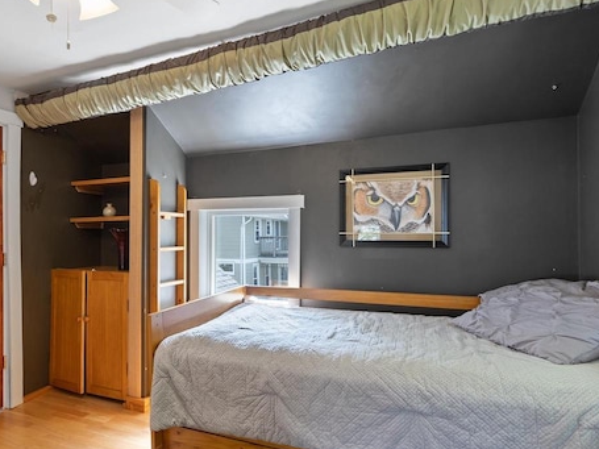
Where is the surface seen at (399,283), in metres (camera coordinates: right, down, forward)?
(0.67, 0.41, 2.71)

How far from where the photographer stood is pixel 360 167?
282 centimetres

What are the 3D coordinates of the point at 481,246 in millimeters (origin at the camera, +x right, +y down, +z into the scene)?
(1141, 149, 2576)

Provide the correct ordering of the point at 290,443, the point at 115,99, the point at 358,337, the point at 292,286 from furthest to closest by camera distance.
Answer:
the point at 292,286, the point at 115,99, the point at 358,337, the point at 290,443

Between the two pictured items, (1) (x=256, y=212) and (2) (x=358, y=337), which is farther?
(1) (x=256, y=212)

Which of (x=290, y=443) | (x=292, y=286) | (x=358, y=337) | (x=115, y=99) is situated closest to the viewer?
(x=290, y=443)

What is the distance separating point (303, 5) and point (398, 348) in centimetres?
162

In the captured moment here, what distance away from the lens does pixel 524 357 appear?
163 centimetres

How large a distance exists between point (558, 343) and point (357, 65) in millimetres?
1663

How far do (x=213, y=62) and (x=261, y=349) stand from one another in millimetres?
1478

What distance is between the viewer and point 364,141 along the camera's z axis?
282 cm

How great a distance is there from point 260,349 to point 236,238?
67.2 inches

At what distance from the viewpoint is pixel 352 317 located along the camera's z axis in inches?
93.8

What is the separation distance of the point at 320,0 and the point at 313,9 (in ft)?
0.25

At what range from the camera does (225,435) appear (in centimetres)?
165

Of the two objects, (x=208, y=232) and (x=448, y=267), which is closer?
(x=448, y=267)

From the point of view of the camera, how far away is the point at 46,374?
2766 mm

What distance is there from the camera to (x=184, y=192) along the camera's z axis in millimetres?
3067

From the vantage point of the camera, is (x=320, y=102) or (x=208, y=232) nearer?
(x=320, y=102)

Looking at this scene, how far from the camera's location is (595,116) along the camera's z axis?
2.16m

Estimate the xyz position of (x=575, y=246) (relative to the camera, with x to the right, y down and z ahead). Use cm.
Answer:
(160, 14, 243)

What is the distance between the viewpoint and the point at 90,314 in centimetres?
269

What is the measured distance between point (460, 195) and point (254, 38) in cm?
162
